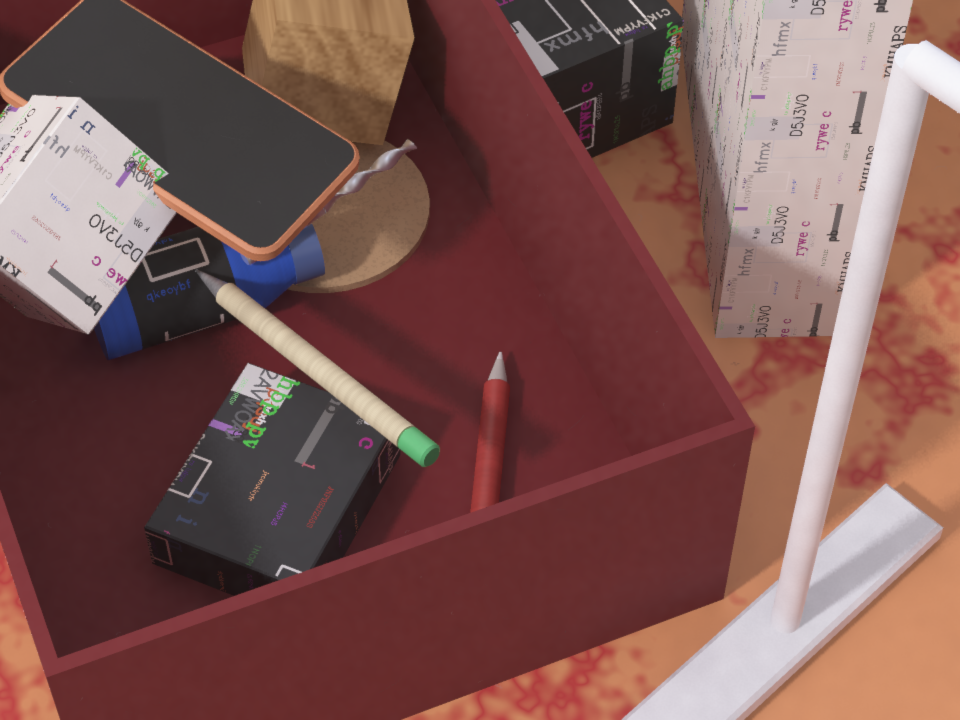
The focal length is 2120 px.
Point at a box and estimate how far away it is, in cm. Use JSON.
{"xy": [72, 211], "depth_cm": 83.6}
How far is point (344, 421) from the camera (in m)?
0.864
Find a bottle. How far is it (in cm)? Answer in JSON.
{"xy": [183, 296], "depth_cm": 89.5}
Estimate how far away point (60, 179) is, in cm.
83.2
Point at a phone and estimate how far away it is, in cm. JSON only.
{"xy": [191, 124], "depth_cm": 87.0}
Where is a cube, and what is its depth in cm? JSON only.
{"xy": [332, 59], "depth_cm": 93.4}
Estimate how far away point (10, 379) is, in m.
0.912
